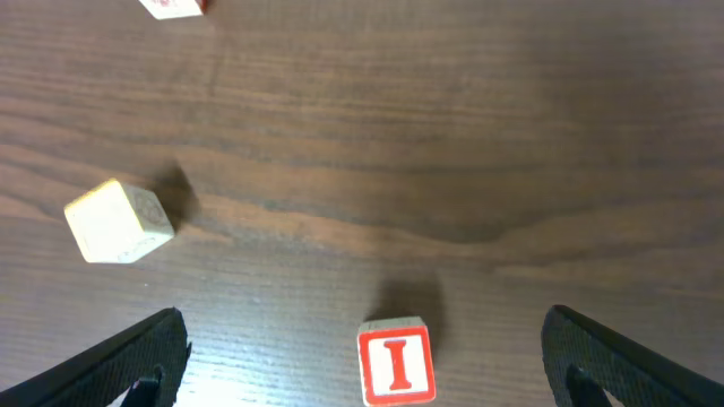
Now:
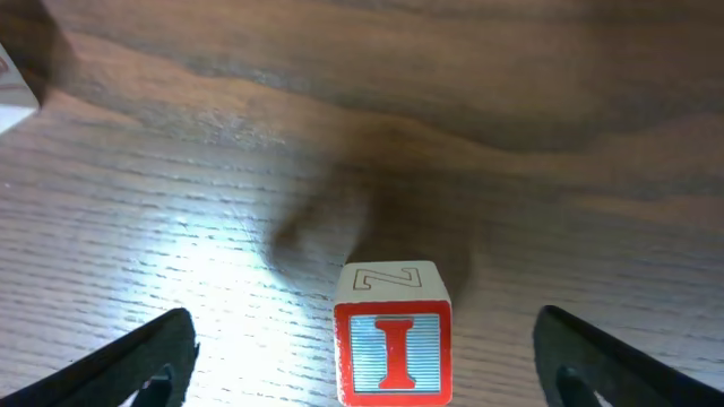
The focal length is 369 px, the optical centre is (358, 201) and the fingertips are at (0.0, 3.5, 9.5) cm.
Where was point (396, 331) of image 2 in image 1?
[396, 350]
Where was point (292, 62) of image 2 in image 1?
[326, 201]
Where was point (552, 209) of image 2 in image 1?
[489, 277]
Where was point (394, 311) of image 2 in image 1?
[394, 336]
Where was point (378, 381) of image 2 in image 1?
[388, 385]
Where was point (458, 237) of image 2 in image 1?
[434, 299]
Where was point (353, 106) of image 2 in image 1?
[362, 223]
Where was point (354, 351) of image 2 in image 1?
[372, 364]
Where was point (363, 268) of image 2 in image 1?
[374, 322]
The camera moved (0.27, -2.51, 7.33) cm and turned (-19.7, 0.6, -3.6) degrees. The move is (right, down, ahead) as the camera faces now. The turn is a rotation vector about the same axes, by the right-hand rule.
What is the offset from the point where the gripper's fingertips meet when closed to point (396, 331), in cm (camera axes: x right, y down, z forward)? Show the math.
Same point in image 1: (396, 350)
Lens distortion: small
With the camera's turn undone = (396, 350) rotated by (19.7, -0.6, 3.6) degrees = (385, 218)
Shift in y = 218 - 331 = -113 px
Pixels from centre = 218 - 201 = 17 px
Depth = (focal length * move down - pixels from centre * move ahead) / shift = (369 * (-2.51) - 17 * 7.33) / (-113) = (-926.19 - 124.61) / (-113) = -1050.8 / (-113) = 9.3 cm
Right of the camera = (x - centre x) * depth / focal length = (396 - 358) * 9.3 / 369 = 1.0 cm
Down from the camera = (y - centre y) * depth / focal length = (331 - 201) * 9.3 / 369 = 3.3 cm
Offset = (right, down, depth) - fingertips = (1.0, 3.3, 9.3) - (0.0, 3.5, 9.5) = (1.0, -0.2, -0.2) cm
Between the fingers? yes
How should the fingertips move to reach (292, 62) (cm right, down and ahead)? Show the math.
Same point in image 1: (326, 201)
Lens distortion: small
With the camera's turn undone = (326, 201) rotated by (19.7, -0.6, 3.6) degrees = (324, 67)
Shift in x = 324 - 292 = 32 px
Pixels from centre = 324 - 358 = -34 px
Depth = (focal length * move right - pixels from centre * move ahead) / shift = (369 * 0.27 - (-34) * 7.33) / 32 = (99.63 - (-249.22)) / 32 = 348.85 / 32 = 10.9 cm
Right of the camera = (x - centre x) * depth / focal length = (292 - 358) * 10.9 / 369 = -1.9 cm
Down from the camera = (y - centre y) * depth / focal length = (62 - 201) * 10.9 / 369 = -4.1 cm
Offset = (right, down, depth) - fingertips = (-1.9, -4.1, 10.9) - (0.0, 3.5, 9.5) = (-1.9, -7.6, 1.4) cm
Between the fingers? no
